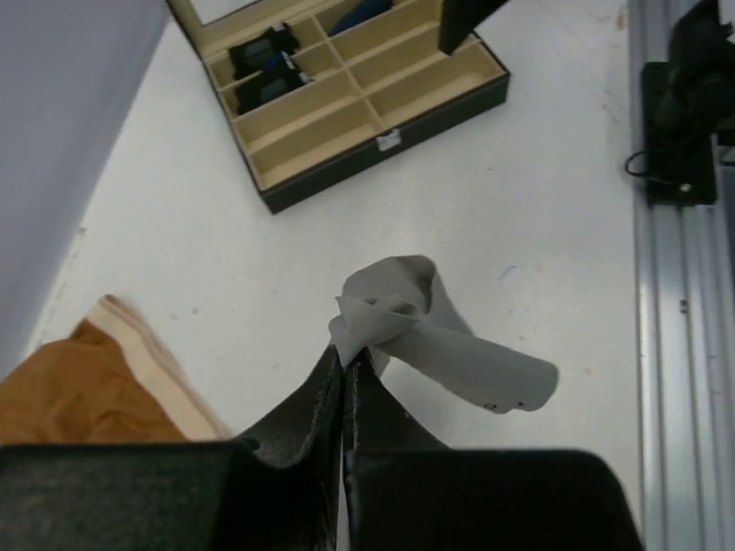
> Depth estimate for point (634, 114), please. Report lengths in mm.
552 mm
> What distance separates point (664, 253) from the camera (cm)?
48.1 cm
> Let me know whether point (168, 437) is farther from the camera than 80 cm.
Nope
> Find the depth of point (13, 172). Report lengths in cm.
53.2 cm
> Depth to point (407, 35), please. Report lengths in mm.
634 mm
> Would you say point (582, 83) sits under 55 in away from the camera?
Yep
